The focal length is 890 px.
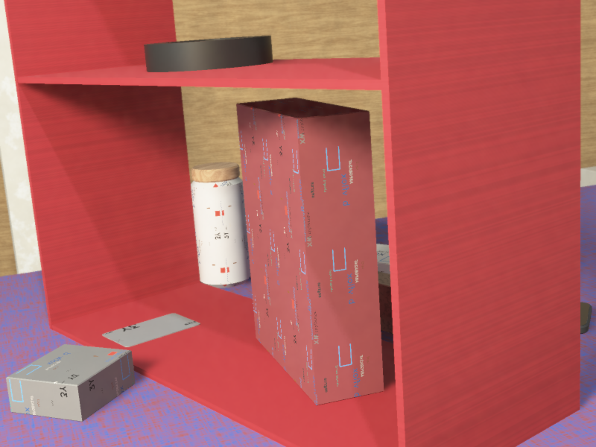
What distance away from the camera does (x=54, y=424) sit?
0.71 m

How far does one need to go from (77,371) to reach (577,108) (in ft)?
1.46

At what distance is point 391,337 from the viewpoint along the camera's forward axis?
33.43 inches

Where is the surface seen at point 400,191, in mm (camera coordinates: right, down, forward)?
(59, -19, 513)

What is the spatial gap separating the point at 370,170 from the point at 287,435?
207mm

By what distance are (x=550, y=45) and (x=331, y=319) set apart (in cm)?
25.9

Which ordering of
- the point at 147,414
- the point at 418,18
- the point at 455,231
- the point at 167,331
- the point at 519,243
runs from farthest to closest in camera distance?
1. the point at 167,331
2. the point at 147,414
3. the point at 519,243
4. the point at 455,231
5. the point at 418,18

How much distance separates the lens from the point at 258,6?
3845mm

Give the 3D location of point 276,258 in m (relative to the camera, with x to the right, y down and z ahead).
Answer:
(-0.018, 0.029, 0.748)

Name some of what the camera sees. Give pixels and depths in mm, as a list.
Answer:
- jar (220,224): 1026 mm
- box (313,243): 670 mm

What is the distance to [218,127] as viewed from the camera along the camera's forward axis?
3.96m

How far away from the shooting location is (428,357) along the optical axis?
0.55 metres

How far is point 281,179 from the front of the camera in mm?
704

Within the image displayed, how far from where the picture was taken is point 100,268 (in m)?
0.97

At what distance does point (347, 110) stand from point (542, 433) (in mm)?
278

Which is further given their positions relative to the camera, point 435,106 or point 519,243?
point 519,243

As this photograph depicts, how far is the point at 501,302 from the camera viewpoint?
59.0 centimetres

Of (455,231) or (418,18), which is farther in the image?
(455,231)
